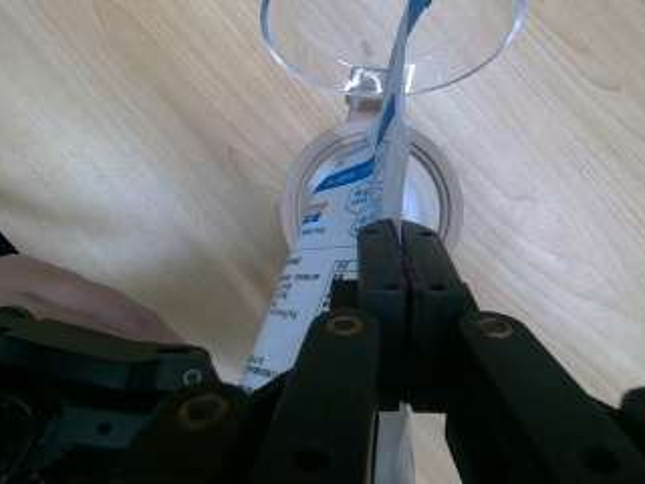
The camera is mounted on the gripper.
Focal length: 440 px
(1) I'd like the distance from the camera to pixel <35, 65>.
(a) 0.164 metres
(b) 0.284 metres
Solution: (b)
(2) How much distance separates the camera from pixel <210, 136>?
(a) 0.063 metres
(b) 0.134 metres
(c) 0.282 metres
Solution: (c)
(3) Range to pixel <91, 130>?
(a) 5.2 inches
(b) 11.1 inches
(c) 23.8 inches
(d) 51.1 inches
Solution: (b)
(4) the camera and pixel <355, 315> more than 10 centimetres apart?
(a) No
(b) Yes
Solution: (a)
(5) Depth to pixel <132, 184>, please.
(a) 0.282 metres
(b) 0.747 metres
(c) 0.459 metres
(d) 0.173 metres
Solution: (a)
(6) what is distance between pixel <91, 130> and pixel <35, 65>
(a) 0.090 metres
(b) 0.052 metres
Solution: (b)
